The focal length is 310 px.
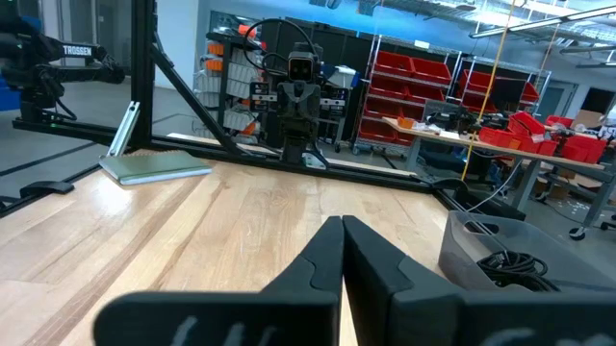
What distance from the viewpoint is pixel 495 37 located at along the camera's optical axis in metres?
4.782

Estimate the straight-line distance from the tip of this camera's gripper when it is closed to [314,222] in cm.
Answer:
42.3

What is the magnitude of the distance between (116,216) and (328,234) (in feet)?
1.470

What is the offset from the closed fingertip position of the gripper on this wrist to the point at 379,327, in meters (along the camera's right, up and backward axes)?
(0.004, -0.013, 0.045)

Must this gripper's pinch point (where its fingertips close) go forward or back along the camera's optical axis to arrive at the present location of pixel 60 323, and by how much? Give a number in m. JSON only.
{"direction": "forward", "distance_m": 0.155}

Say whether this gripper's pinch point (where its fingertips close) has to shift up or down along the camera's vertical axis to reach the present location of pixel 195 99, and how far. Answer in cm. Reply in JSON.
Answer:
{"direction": "up", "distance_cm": 19.0}

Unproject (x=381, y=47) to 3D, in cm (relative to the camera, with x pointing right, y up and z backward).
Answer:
(106.2, 185.9, -451.6)

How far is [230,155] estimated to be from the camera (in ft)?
2.439

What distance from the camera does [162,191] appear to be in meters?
0.537

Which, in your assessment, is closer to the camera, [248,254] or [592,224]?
[248,254]

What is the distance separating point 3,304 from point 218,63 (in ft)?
8.534

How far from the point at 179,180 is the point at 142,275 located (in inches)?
11.34

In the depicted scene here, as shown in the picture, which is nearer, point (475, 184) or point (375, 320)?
point (375, 320)

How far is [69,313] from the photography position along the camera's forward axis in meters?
0.275

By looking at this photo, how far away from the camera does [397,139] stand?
4.668 metres

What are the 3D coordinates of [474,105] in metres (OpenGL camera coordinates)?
(2.516, 1.061, -4.701)

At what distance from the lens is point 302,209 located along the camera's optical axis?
57.4 cm

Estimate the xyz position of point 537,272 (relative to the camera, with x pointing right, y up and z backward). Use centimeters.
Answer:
(30.1, -12.9, -40.4)

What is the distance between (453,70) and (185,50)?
4179 millimetres

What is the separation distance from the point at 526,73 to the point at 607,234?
2734 mm

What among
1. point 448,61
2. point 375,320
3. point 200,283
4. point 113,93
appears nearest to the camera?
point 375,320

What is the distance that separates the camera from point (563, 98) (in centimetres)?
497.6

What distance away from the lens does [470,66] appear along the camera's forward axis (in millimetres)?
4719

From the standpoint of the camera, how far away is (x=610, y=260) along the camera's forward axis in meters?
2.670

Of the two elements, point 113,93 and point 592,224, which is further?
point 113,93

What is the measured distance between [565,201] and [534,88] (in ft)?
5.510

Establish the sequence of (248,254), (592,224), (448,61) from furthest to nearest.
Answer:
1. (448,61)
2. (592,224)
3. (248,254)
